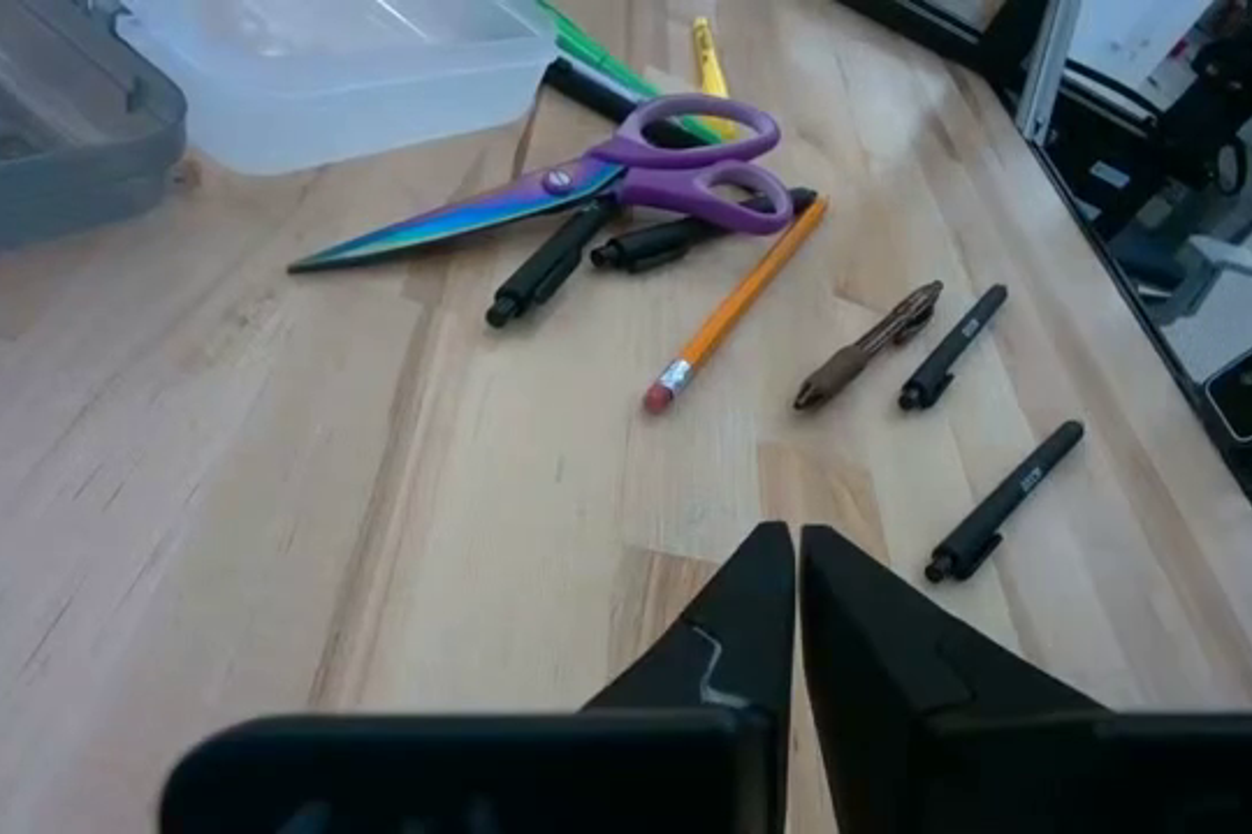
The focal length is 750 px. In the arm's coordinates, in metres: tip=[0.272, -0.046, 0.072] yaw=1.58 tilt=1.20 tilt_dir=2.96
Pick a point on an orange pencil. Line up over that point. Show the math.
Orange pencil: pixel (729, 313)
Where the gripper would land: (622, 755)
Offset right in the picture ≈ 0.018 m
Offset up in the picture ≈ 0.150 m
Picture right, in the arm's axes = (cos(yaw), sin(yaw)) = (cos(1.58), sin(1.58)) = (-0.009, 1.000)
Picture up, in the arm's axes = (-sin(yaw), cos(yaw)) = (-1.000, -0.009)
Move = offset right × picture right + offset up × picture up = 0.018 × (-0.009, 1.000) + 0.150 × (-1.000, -0.009) = (-0.150, 0.017) m
Target = tip + move = (0.272, -0.046) + (-0.150, 0.017) = (0.122, -0.029) m
Length of the move = √((-0.150)² + 0.017²) = 0.151 m
Already lined up (within 0.02 m)? 0.151 ≥ 0.02, so no
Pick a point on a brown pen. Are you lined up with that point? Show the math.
Brown pen: pixel (910, 316)
Where the gripper would land: (622, 755)
Offset right in the picture ≈ 0.101 m
Offset up in the picture ≈ 0.193 m
Picture right, in the arm's axes = (cos(yaw), sin(yaw)) = (cos(1.58), sin(1.58)) = (-0.009, 1.000)
Picture up, in the arm's axes = (-sin(yaw), cos(yaw)) = (-1.000, -0.009)
Move = offset right × picture right + offset up × picture up = 0.101 × (-0.009, 1.000) + 0.193 × (-1.000, -0.009) = (-0.194, 0.099) m
Target = tip + move = (0.272, -0.046) + (-0.194, 0.099) = (0.078, 0.053) m
Length of the move = √((-0.194)² + 0.099²) = 0.218 m
Lined up (within 0.02 m)? 0.218 ≥ 0.02, so no
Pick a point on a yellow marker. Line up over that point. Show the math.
Yellow marker: pixel (708, 59)
Where the gripper would land: (622, 755)
Offset right in the picture ≈ 0.002 m
Offset up in the picture ≈ 0.368 m
Picture right, in the arm's axes = (cos(yaw), sin(yaw)) = (cos(1.58), sin(1.58)) = (-0.009, 1.000)
Picture up, in the arm's axes = (-sin(yaw), cos(yaw)) = (-1.000, -0.009)
Move = offset right × picture right + offset up × picture up = 0.002 × (-0.009, 1.000) + 0.368 × (-1.000, -0.009) = (-0.368, -0.001) m
Target = tip + move = (0.272, -0.046) + (-0.368, -0.001) = (-0.096, -0.047) m
Length of the move = √((-0.368)² + (-0.001)²) = 0.368 m
Already lined up (within 0.02 m)? 0.368 ≥ 0.02, so no
